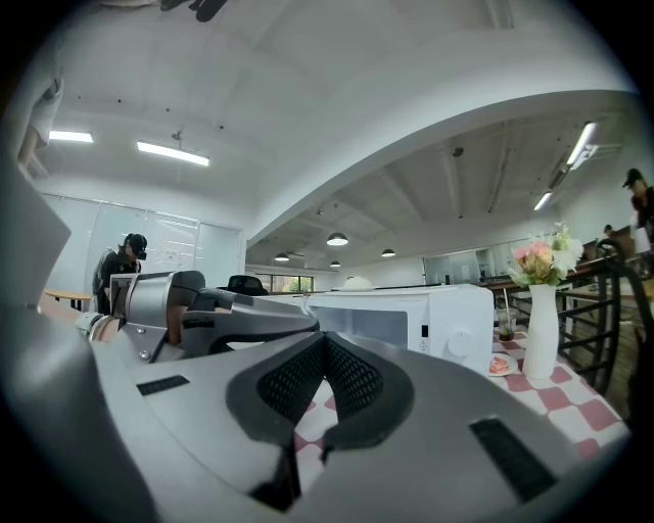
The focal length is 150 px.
**Locate the microwave with one point. Answer in JSON.**
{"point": [409, 313]}

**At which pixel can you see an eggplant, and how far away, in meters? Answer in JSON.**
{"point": null, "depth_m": null}

**How much distance lies between the surface at (227, 214) and the surface at (204, 149), point to point? (in meters) Answer in JSON.**
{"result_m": 1.47}

**How far from the camera would you say the surface at (248, 196) is? (in meters) Answer in JSON.**
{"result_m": 3.44}

